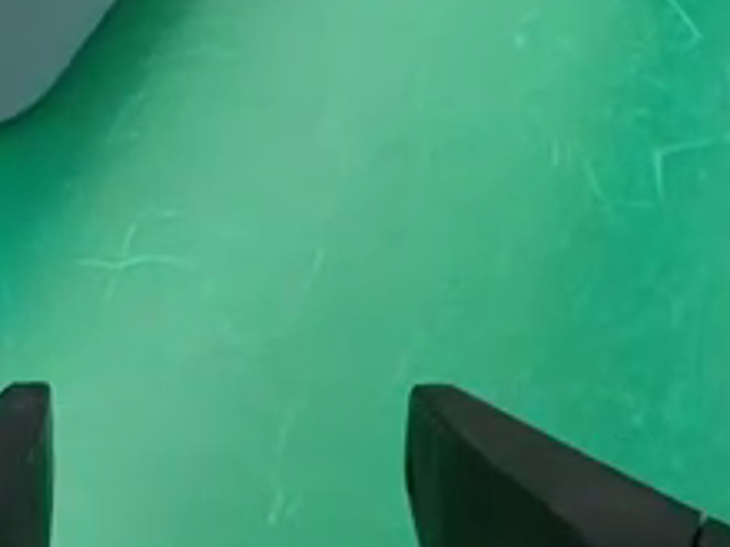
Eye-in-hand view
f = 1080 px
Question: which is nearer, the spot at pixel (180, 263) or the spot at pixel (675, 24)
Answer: The spot at pixel (180, 263)

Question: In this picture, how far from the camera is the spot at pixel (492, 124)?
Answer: 43.1 cm

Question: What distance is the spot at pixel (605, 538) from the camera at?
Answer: 7.7 cm

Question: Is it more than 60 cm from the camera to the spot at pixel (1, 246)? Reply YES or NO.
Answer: NO

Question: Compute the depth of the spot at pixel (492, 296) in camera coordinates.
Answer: 38.2 cm

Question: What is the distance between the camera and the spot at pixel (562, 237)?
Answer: 40.8 cm

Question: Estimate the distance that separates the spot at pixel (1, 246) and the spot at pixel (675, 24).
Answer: 31.6 cm

